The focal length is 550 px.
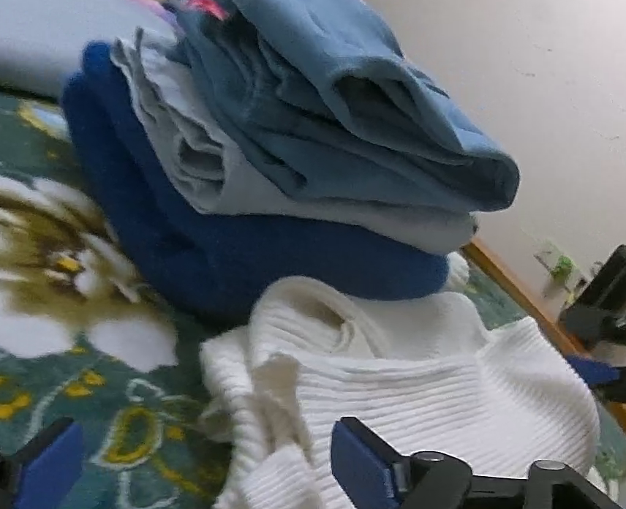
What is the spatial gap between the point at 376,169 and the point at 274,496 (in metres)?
0.181

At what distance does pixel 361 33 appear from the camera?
13.61 inches

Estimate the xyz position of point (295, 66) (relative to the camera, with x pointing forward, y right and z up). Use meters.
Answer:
(0.243, -0.006, 0.087)

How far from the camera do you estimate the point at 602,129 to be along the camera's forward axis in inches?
71.67

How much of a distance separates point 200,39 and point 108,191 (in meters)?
0.109

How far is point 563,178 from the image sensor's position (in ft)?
6.214

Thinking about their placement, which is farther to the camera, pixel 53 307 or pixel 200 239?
pixel 200 239

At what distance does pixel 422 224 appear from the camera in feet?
1.196

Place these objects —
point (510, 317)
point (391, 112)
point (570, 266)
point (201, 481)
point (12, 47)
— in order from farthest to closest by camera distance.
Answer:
point (570, 266)
point (510, 317)
point (12, 47)
point (391, 112)
point (201, 481)

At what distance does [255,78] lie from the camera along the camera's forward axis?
0.268 meters

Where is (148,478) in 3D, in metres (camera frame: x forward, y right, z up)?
(0.185, -0.060, -0.083)

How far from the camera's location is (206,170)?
0.269 metres

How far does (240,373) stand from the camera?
0.209 m

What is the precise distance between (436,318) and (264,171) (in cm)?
14.7

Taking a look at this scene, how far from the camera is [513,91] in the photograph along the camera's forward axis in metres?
2.054

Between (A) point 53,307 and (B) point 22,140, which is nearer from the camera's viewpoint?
(A) point 53,307

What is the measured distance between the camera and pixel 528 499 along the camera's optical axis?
83mm

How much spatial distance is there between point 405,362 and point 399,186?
3.84 inches

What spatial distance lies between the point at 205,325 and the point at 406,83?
0.531ft

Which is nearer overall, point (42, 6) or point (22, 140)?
point (22, 140)

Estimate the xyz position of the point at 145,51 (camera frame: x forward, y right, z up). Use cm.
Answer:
(31.4, -9.9, 12.9)

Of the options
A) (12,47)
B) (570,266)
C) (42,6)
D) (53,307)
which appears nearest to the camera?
(53,307)

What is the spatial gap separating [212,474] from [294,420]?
0.051m
